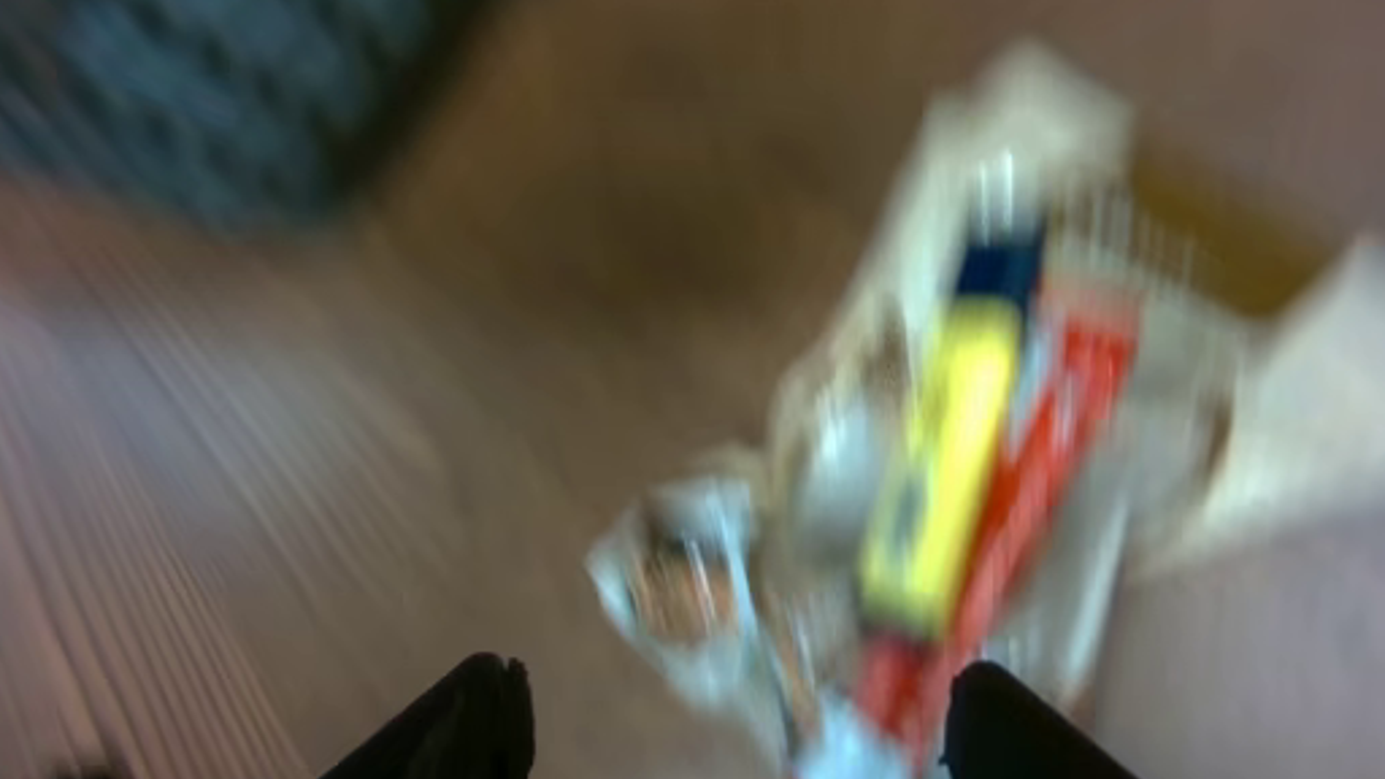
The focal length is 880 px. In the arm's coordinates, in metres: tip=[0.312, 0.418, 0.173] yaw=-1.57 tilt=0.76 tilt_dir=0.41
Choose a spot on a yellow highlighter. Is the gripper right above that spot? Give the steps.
Yellow highlighter: pixel (921, 534)
Where the gripper would land: (935, 655)
Offset right in the picture ≈ -0.001 m
Offset up in the picture ≈ 0.029 m
Picture right, in the arm's axes = (cos(yaw), sin(yaw)) = (cos(-1.57), sin(-1.57)) = (0.001, -1.000)
Picture up, in the arm's axes = (-sin(yaw), cos(yaw)) = (1.000, 0.001)
Move = offset right * picture right + offset up * picture up = -0.001 * (0.001, -1.000) + 0.029 * (1.000, 0.001) = (0.029, 0.001) m
New position = tip + move = (0.312, 0.418) + (0.029, 0.001) = (0.341, 0.419) m
Distance to move = sqrt(0.029^2 + 0.001^2) = 0.029 m
Lined up (within 0.02 m)? 0.029 >= 0.02, so no
